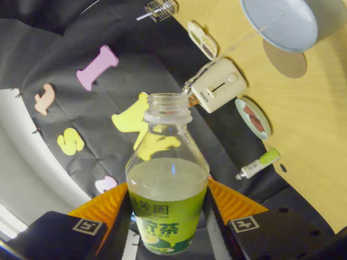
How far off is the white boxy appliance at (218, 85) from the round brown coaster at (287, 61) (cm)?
Approximately 22.8 cm.

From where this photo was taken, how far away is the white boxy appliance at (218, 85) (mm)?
Approximately 447 mm.

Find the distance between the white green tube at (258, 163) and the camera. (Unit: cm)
Approximately 59.3 cm.

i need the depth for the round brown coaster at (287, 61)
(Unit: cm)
Approximately 24.3 cm.

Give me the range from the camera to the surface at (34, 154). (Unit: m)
Approximately 1.077 m.

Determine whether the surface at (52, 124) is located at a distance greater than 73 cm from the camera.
Yes.

